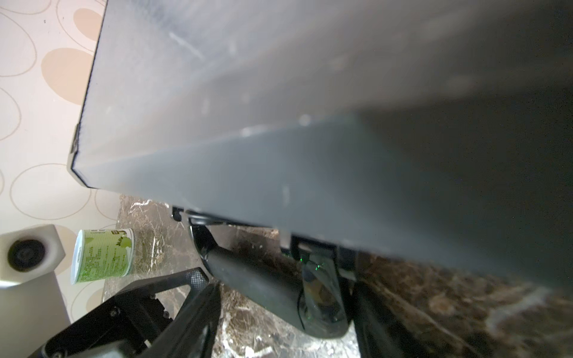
| range to pixel 248,285 | 0.126 m |
| pixel 164,231 depth value | 0.268 m |
| depth reading for pixel 294,317 | 0.103 m |
| distance from camera to pixel 171,265 | 0.241 m |
| line length pixel 406,282 to pixel 207,331 | 0.091 m |
| estimated depth of pixel 207,331 | 0.082 m |
| camera range to pixel 220,339 | 0.169 m |
